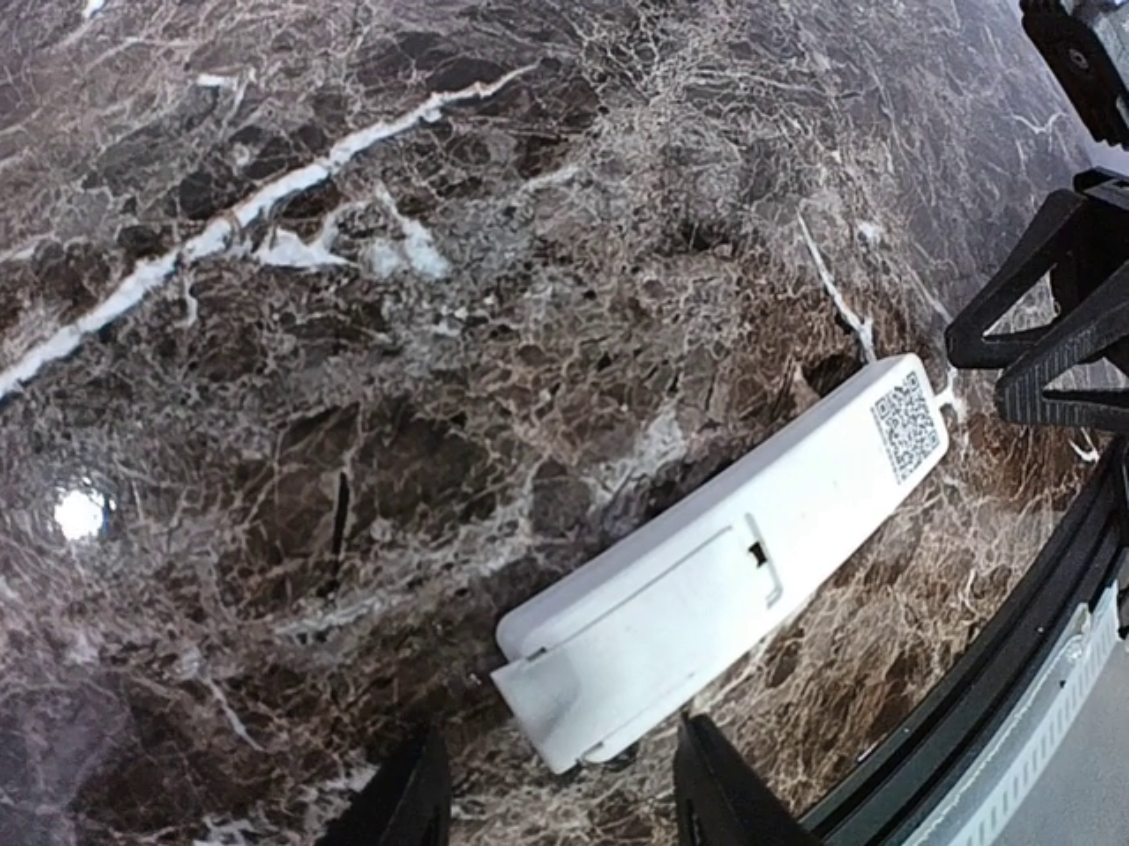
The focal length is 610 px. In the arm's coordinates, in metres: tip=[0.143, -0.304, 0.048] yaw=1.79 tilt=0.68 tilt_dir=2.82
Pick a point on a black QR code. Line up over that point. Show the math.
Black QR code: pixel (904, 418)
Going straight down, the gripper lands at: (529, 716)
Gap right in the picture ≈ 0.116 m
Gap up in the picture ≈ 0.063 m
Picture right, in the arm's axes = (cos(yaw), sin(yaw)) = (cos(1.79), sin(1.79)) = (-0.217, 0.976)
Picture up, in the arm's axes = (-sin(yaw), cos(yaw)) = (-0.976, -0.217)
Move = gap right · picture right + gap up · picture up = 0.116 · (-0.217, 0.976) + 0.063 · (-0.976, -0.217) = (-0.087, 0.100) m
New position = tip + move = (0.143, -0.304) + (-0.087, 0.100) = (0.056, -0.204) m
Distance to move = √((-0.087)² + 0.100²) = 0.133 m
Lined up already (within 0.02 m)? 0.133 ≥ 0.02, so no
